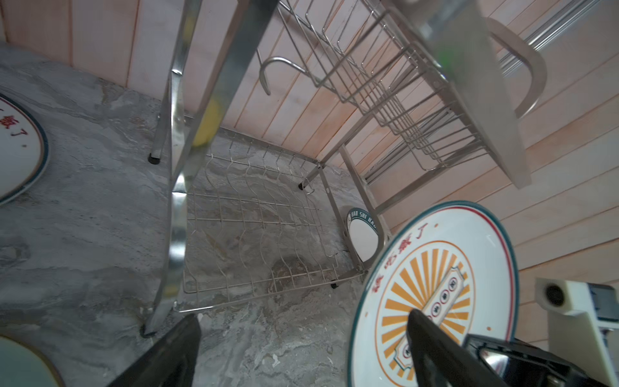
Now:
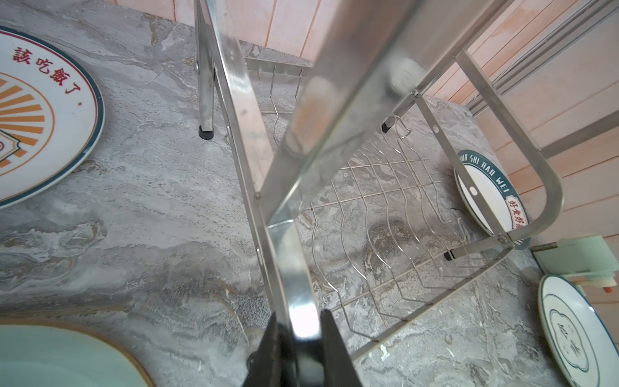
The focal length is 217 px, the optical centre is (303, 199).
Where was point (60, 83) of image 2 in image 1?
[7, 127]
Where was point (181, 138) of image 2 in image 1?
[117, 181]
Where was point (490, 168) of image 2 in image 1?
[373, 222]
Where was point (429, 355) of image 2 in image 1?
[312, 363]
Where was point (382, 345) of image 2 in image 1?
[274, 355]
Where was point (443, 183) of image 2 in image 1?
[338, 231]
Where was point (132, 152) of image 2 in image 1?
[67, 189]
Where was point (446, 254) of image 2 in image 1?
[333, 284]
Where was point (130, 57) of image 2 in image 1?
[79, 112]
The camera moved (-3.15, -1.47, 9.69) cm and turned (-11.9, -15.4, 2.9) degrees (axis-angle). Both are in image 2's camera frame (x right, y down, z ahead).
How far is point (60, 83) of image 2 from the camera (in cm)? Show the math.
Match in image 1: (7, 127)
Lens distortion: small, but non-square pixels can throw off triangulation
Depth by eye ≈ 20.7 cm
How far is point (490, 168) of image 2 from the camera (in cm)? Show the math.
Match in image 1: (373, 222)
Lens distortion: small
Without the rotation = (373, 222) rotated by (11.9, 15.4, -2.9) degrees = (446, 171)
Disparity in x = 446 - 490 = -44 px
Pixels from centre = 446 - 303 = 143 px
Depth = (focal length * move right - pixels from centre * move ahead) / disparity = (217 * (-3.15) - 143 * 9.69) / (-44) = (-683.55 - 1385.67) / (-44) = -2069.22 / (-44) = 47.0 cm
